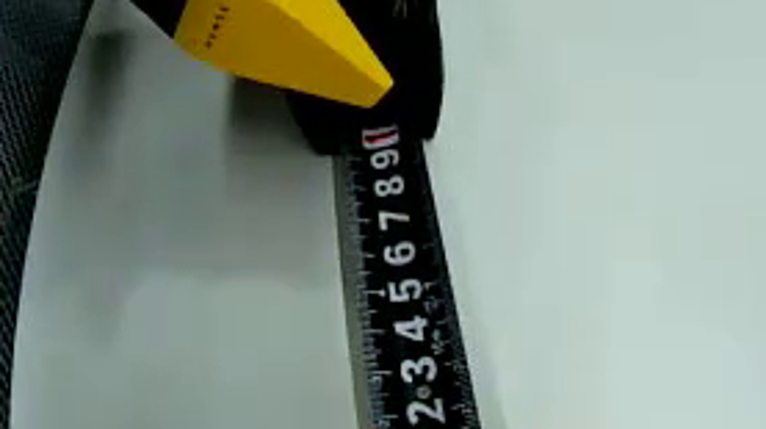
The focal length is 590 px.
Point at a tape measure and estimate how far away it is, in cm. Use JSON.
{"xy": [424, 424], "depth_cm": 11.0}
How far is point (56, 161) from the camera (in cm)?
18.6
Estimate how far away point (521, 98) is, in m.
0.19
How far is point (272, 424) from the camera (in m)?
0.14
